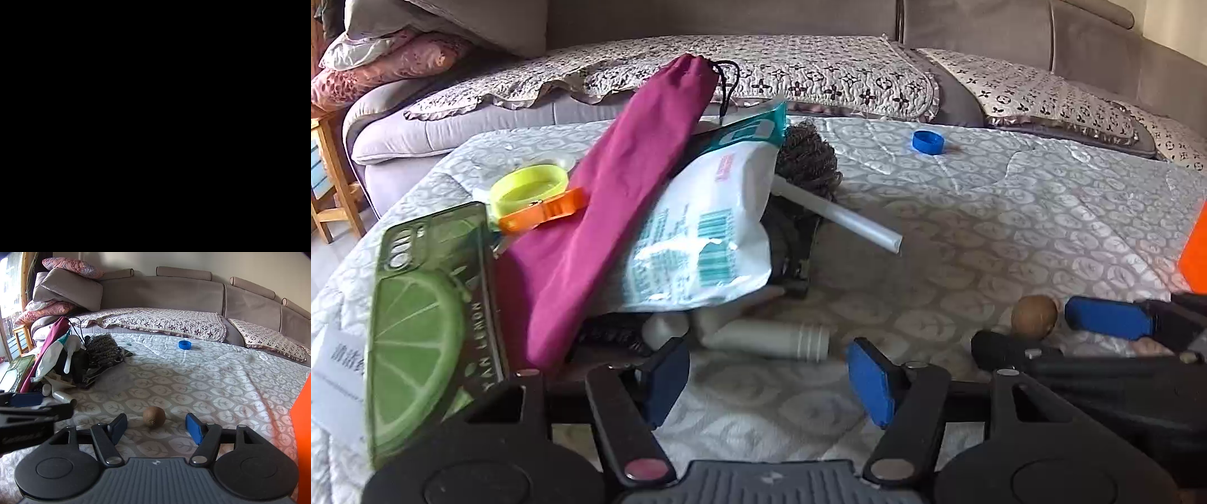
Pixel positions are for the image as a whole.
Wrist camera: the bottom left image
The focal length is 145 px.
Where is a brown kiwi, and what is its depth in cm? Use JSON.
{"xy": [154, 416], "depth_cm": 12.4}
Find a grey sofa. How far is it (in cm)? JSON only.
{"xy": [165, 296], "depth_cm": 108.4}
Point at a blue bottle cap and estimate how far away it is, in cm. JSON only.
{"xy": [185, 344], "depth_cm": 28.4}
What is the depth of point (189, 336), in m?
0.631
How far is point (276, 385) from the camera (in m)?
0.186
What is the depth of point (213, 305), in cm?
104.6
